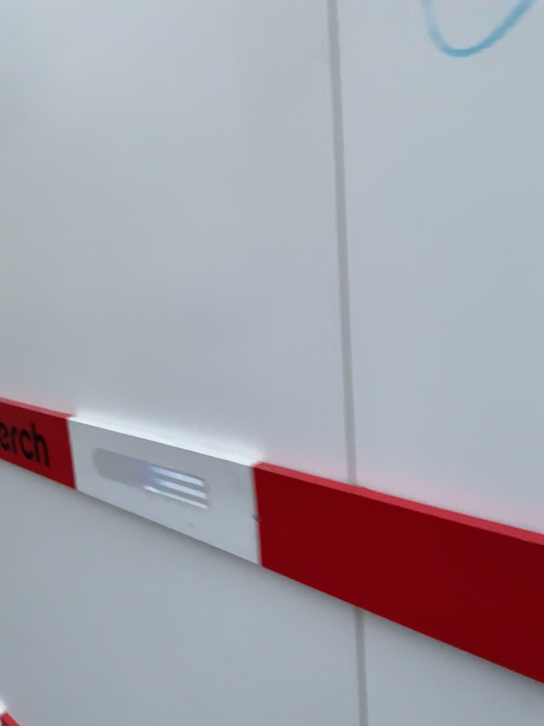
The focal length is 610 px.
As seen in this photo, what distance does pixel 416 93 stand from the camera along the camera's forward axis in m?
0.60

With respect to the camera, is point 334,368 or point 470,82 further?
point 334,368

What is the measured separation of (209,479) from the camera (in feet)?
2.89

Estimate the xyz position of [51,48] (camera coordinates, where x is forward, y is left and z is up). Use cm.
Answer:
(105, 38, 53)

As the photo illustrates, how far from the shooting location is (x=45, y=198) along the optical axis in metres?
1.13

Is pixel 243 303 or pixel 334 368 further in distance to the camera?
pixel 243 303

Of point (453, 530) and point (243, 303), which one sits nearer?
point (453, 530)

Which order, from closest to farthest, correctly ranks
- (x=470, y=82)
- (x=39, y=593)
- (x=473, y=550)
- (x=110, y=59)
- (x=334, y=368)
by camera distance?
(x=470, y=82) → (x=473, y=550) → (x=334, y=368) → (x=110, y=59) → (x=39, y=593)

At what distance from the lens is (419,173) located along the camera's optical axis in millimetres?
606

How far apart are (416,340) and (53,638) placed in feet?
4.17

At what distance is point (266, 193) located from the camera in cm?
75

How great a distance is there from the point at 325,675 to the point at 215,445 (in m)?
0.35

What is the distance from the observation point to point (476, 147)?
22.0 inches

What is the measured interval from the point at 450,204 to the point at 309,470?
37 centimetres

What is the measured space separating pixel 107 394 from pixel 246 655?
0.49 metres

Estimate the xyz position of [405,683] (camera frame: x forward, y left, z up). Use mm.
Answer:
(726, -161, -393)

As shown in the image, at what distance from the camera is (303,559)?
2.56 ft

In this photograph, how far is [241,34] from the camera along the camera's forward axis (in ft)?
2.43

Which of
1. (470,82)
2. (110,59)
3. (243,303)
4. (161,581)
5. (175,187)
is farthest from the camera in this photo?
(161,581)

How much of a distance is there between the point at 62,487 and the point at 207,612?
462 millimetres

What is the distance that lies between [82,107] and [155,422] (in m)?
0.54

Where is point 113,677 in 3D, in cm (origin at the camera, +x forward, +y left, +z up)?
(127, 33, -68)

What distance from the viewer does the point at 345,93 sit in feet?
2.14
